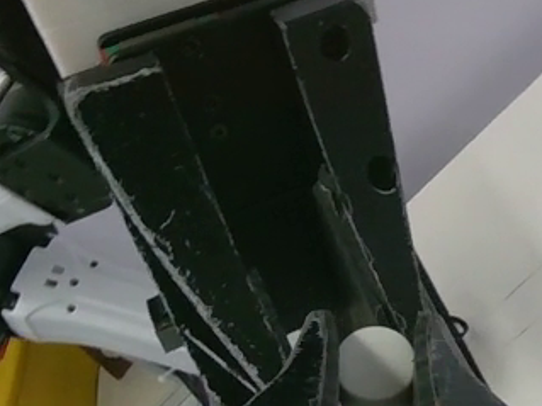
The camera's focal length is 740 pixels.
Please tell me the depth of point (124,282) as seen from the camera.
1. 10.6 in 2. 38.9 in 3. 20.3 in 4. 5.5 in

3. 20.3 in

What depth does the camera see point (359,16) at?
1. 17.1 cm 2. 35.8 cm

1. 17.1 cm

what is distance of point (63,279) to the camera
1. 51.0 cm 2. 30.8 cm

1. 51.0 cm

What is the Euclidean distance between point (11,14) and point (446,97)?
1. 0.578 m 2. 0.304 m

1. 0.578 m

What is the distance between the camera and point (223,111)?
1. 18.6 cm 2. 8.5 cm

1. 18.6 cm

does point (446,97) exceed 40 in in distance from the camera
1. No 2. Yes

1. No

